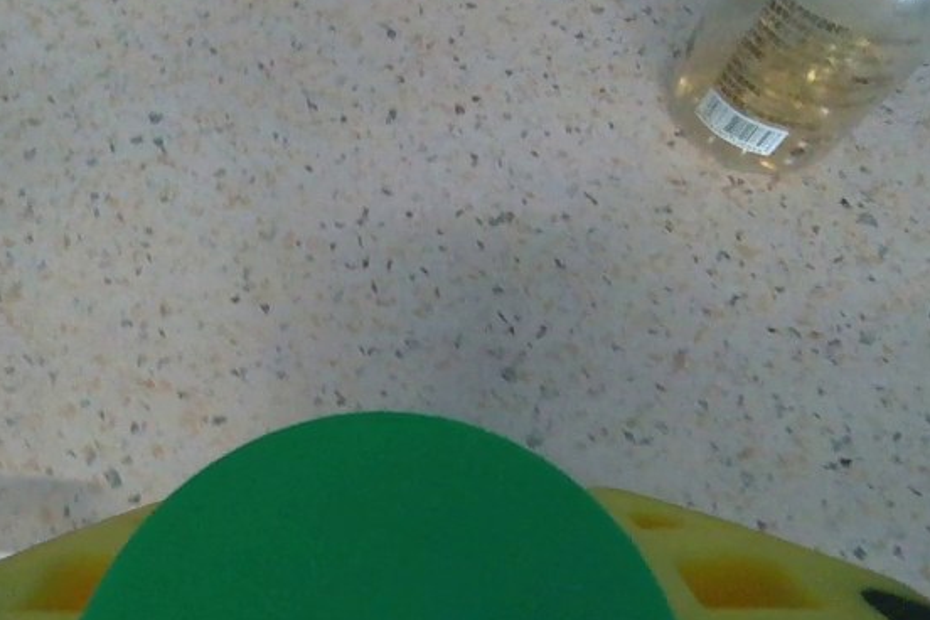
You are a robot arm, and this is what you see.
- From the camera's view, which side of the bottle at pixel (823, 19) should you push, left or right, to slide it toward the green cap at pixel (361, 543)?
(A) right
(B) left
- A
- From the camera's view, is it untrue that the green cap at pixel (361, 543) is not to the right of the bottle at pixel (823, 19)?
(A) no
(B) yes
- A
